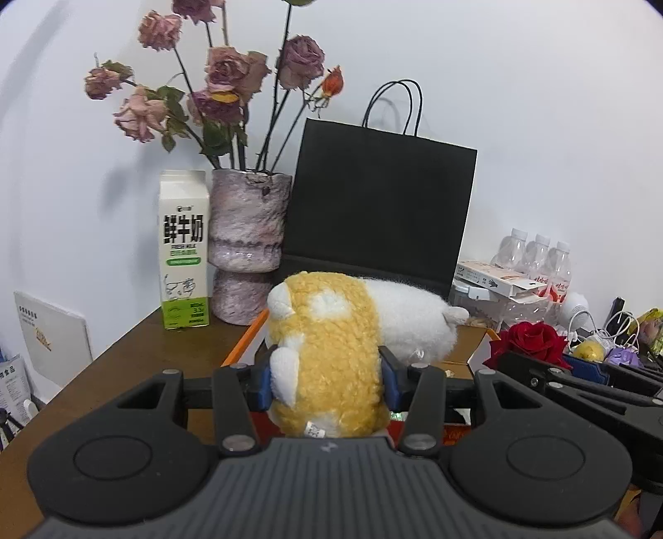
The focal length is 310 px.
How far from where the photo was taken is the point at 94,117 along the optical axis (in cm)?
48.5

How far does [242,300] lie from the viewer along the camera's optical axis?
0.464m

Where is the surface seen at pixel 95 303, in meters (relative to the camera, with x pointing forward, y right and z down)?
(0.616, -0.593, 0.068)

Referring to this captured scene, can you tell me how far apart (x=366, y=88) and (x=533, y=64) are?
370 millimetres

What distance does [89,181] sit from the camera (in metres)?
0.529

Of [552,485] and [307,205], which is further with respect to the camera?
[307,205]

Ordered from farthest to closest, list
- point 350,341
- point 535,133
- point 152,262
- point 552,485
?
point 152,262 > point 535,133 > point 350,341 > point 552,485

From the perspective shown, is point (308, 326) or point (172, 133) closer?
point (308, 326)

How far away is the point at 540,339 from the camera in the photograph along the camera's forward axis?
0.507 ft

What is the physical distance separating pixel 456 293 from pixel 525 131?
0.358 metres

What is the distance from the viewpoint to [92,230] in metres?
0.562

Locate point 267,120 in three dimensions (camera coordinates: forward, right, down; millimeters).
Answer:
(490, -109, -277)

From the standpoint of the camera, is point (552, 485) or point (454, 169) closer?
point (552, 485)

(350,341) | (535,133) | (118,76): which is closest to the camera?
(350,341)

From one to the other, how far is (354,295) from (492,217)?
0.481 metres

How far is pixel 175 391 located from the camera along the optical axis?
81mm

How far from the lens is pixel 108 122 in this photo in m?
0.490

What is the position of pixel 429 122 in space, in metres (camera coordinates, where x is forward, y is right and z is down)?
(0.476, 0.176, -0.272)

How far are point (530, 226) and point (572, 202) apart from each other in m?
0.129

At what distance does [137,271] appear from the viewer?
584mm

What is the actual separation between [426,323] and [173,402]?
0.133 m

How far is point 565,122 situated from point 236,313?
2.424 ft

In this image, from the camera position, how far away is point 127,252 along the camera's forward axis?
0.573 m
